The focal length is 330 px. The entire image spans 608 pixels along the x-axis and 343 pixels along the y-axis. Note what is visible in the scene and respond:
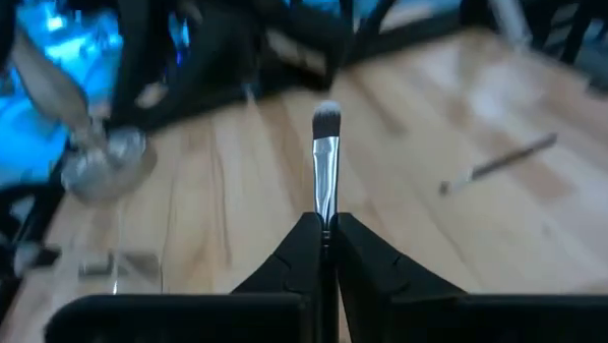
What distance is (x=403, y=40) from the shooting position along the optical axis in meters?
0.591

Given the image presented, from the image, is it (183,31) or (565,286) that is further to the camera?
(565,286)

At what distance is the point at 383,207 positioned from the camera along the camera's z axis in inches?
13.53

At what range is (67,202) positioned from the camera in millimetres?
469

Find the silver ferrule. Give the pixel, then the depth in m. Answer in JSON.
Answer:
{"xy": [323, 212], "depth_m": 0.105}

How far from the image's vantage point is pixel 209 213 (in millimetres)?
391

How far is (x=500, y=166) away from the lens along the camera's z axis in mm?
350

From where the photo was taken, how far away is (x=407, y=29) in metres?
0.615

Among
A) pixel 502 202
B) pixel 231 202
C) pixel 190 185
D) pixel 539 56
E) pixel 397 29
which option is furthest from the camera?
pixel 397 29

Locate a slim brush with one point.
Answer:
(325, 153)

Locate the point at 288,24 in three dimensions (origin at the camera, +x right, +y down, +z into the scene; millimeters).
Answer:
(-9, -79, 178)

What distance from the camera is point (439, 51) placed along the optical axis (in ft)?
1.850

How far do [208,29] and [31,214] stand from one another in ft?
1.445

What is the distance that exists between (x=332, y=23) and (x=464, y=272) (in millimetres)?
224

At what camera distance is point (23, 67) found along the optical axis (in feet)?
1.218

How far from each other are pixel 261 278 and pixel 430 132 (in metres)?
0.394

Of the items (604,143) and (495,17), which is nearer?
(604,143)

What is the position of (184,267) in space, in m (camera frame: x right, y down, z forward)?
(-0.125, 0.100, 0.340)

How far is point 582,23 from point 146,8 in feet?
2.562
